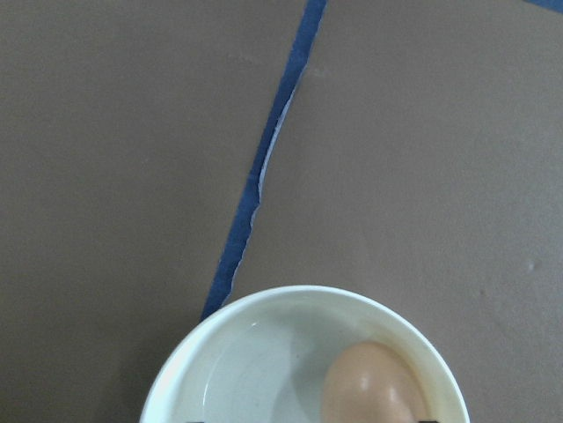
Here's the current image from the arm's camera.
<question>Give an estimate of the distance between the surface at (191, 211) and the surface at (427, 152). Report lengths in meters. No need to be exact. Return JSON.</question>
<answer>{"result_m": 0.12}</answer>
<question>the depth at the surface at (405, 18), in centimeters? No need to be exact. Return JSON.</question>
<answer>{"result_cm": 21}</answer>
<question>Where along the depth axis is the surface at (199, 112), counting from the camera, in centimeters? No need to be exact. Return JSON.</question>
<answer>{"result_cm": 20}</answer>
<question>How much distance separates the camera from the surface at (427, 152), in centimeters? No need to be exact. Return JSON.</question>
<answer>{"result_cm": 20}</answer>
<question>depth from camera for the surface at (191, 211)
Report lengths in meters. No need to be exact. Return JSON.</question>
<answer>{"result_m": 0.20}</answer>
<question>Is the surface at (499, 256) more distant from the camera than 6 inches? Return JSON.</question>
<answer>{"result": true}</answer>
